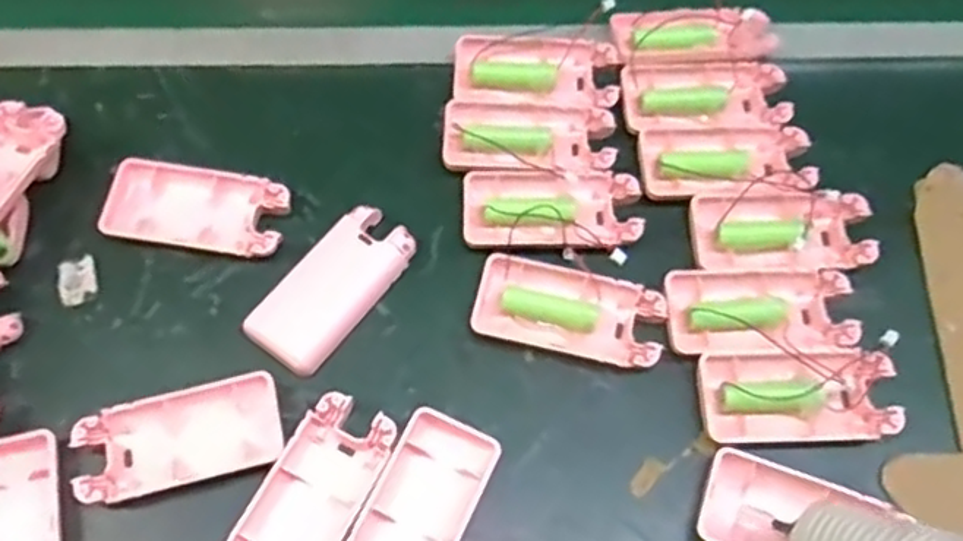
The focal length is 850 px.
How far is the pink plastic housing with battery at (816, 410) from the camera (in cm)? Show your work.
Endpoints: (699, 407), (901, 406)
Physical size: about 10.0 cm
Size in the image = sqrt((901 - 699)^2 + (407 - 406)^2) = 202 px
Distance = focal length * physical size / size in the image = 850 * 10.0 / 202 = 42.1 cm
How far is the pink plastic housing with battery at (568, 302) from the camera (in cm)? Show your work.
Endpoints: (474, 302), (663, 346)
Physical size: about 10.1 cm
Size in the image = sqrt((663 - 474)^2 + (346 - 302)^2) = 194 px
Distance = focal length * physical size / size in the image = 850 * 10.1 / 194 = 44.3 cm
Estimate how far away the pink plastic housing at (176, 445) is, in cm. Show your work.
Endpoints: (70, 482), (282, 431)
Physical size: about 10.5 cm
Size in the image = sqrt((282 - 70)^2 + (482 - 431)^2) = 218 px
Distance = focal length * physical size / size in the image = 850 * 10.5 / 218 = 40.9 cm
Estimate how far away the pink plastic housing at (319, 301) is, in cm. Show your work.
Endpoints: (403, 226), (280, 362)
Physical size: about 9.6 cm
Size in the image = sqrt((403 - 280)^2 + (362 - 226)^2) = 183 px
Distance = focal length * physical size / size in the image = 850 * 9.6 / 183 = 44.6 cm
